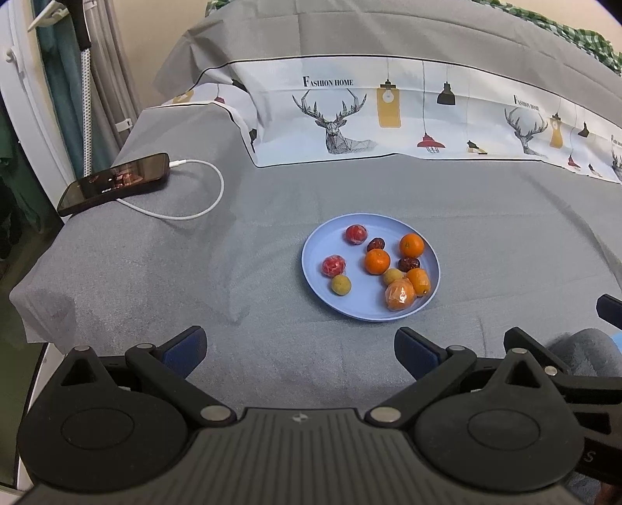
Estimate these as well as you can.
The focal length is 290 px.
camera range gap the deer-print sheet at (389, 117) over the point at (495, 321) ... 33 cm
depth of the point at (100, 227) ... 26 cm
the point at (100, 227) → the phone at (115, 183) length ... 7 cm
depth of the light blue plate at (323, 249) ... 43 cm
